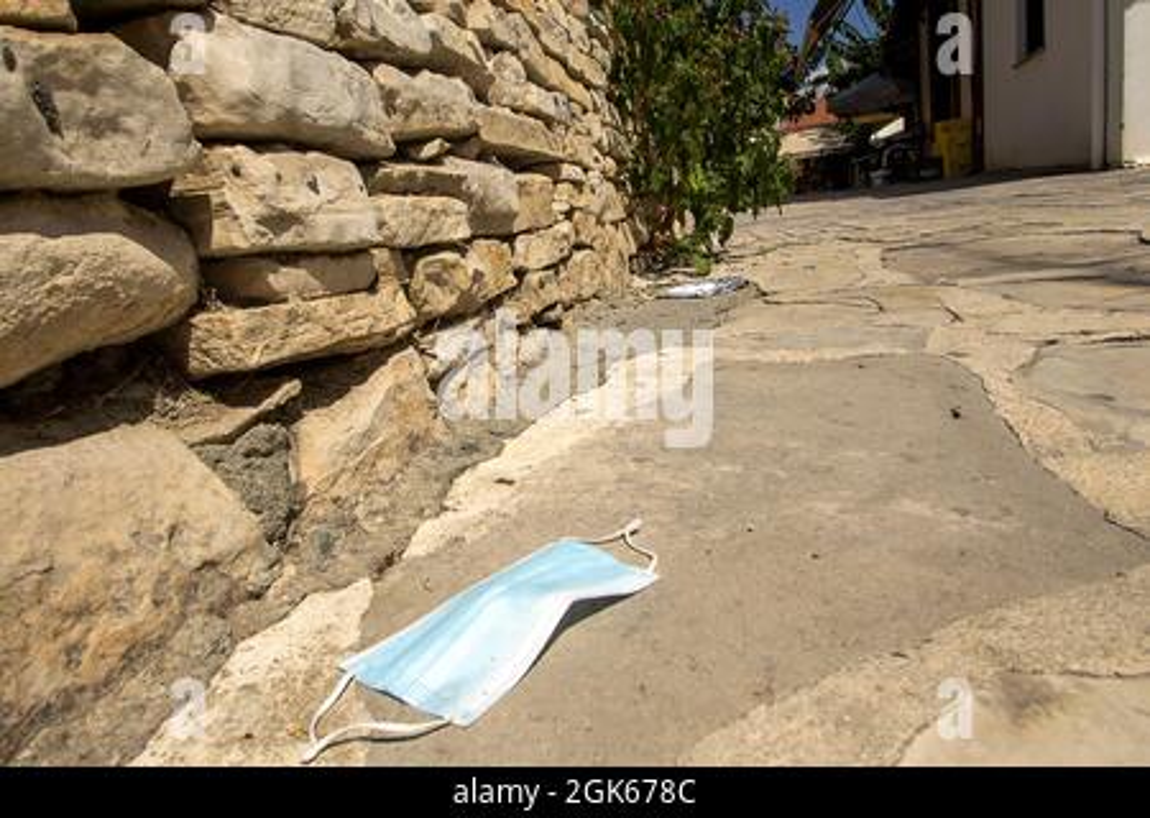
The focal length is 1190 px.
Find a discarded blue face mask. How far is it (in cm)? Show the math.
Location: (484, 637)
Edge pixels: (305, 757), (637, 545)
Apparent size = √((637 − 305)² + (757 − 545)²) = 394 px
Real size ≈ 20.0 cm
Depth = focal length × real size / apparent size = 1190 × 20.0 / 394 = 60.4 cm
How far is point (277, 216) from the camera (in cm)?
70.8
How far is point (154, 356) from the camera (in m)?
0.672
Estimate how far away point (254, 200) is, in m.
0.694
